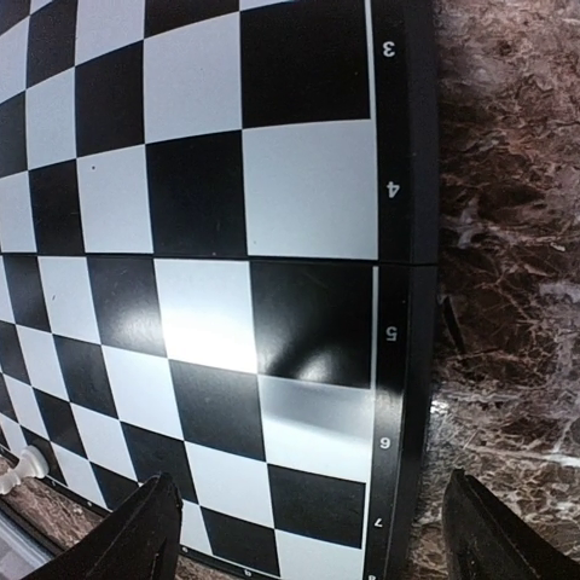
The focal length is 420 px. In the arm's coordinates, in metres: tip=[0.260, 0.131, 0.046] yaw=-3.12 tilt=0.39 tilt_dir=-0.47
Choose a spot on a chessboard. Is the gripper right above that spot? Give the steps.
Chessboard: at (185, 190)
Going straight down, the gripper lands at: (335, 457)
Gap right in the picture ≈ -0.041 m
Gap up in the picture ≈ 0.073 m
Picture right, in the arm's axes = (cos(yaw), sin(yaw)) = (cos(-3.12), sin(-3.12)) = (-1.000, -0.022)
Picture up, in the arm's axes = (-sin(yaw), cos(yaw)) = (0.022, -1.000)
Move = gap right * picture right + gap up * picture up = -0.041 * (-1.000, -0.022) + 0.073 * (0.022, -1.000) = (0.043, -0.072) m
New position = tip + move = (0.260, 0.131) + (0.043, -0.072) = (0.303, 0.059) m
Distance to move = sqrt(0.043^2 + (-0.072)^2) = 0.084 m
Lined up (within 0.02 m)? 0.084 >= 0.02, so no
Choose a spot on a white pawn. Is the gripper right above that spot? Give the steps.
White pawn: at (33, 465)
Going straight down, the gripper lands at: (335, 457)
Gap right in the picture ≈ -0.163 m
Gap up in the picture ≈ -0.061 m
Picture right, in the arm's axes = (cos(yaw), sin(yaw)) = (cos(-3.12), sin(-3.12)) = (-1.000, -0.022)
Picture up, in the arm's axes = (-sin(yaw), cos(yaw)) = (0.022, -1.000)
Move = gap right * picture right + gap up * picture up = -0.163 * (-1.000, -0.022) + (-0.061) * (0.022, -1.000) = (0.162, 0.065) m
New position = tip + move = (0.260, 0.131) + (0.162, 0.065) = (0.422, 0.196) m
Distance to move = sqrt(0.162^2 + 0.065^2) = 0.175 m
Lined up (within 0.02 m)? 0.175 >= 0.02, so no
